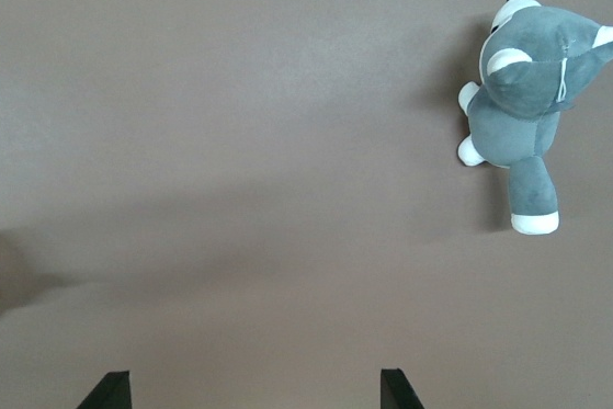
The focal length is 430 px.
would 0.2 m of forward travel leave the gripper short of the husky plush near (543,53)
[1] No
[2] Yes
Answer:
[2]
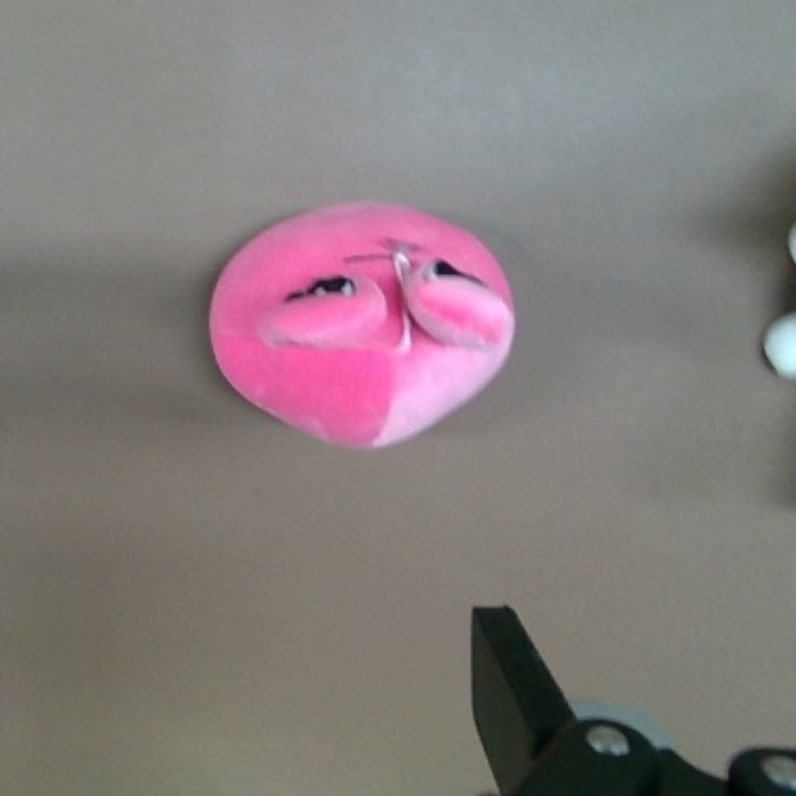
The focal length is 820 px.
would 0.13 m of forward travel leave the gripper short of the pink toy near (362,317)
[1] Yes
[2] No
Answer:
[1]
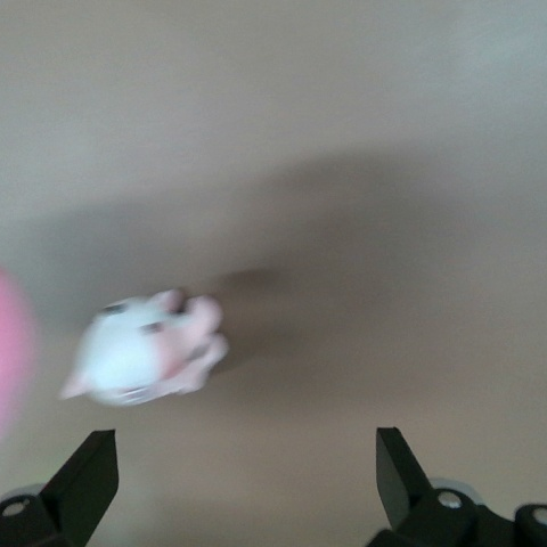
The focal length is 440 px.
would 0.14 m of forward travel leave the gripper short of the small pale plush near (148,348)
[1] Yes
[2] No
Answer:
[1]
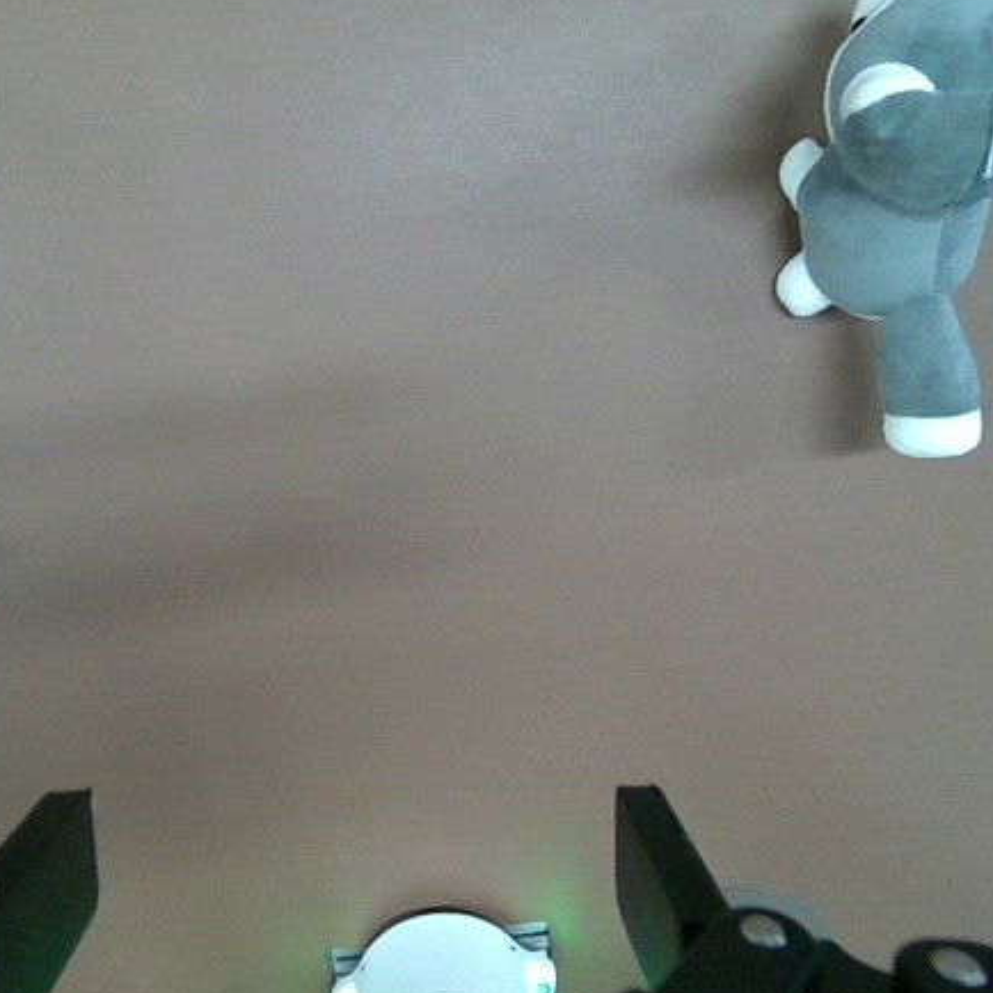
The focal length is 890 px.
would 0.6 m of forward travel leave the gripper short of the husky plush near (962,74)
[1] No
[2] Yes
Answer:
[1]
